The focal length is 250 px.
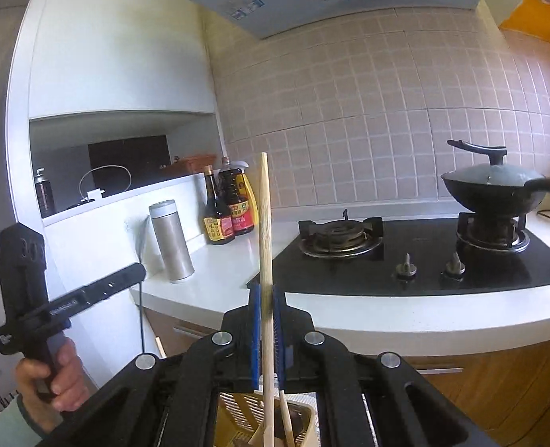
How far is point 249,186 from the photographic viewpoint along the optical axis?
96.2 centimetres

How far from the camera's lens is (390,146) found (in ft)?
2.392

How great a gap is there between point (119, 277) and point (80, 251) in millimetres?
423

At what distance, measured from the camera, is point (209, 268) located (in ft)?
2.069

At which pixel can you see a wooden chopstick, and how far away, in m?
(265, 228), 0.133 m

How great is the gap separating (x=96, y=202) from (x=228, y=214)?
0.435 m

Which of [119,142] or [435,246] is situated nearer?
[435,246]

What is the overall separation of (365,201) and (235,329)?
818 mm

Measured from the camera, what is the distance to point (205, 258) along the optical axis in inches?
27.83

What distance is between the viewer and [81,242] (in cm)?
45.7

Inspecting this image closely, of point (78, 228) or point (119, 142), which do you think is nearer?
point (78, 228)

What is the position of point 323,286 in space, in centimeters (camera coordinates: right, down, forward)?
(8.9, 11.5, 43.7)

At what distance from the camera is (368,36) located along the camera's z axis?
0.623 meters

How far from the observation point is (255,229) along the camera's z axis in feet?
3.043

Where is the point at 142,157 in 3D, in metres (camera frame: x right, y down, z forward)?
(-0.600, -0.306, 0.974)

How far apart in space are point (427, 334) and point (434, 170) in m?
0.628

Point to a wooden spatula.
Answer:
[258,437]

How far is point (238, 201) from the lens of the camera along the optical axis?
86.8 centimetres

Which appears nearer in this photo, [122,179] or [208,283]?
[208,283]
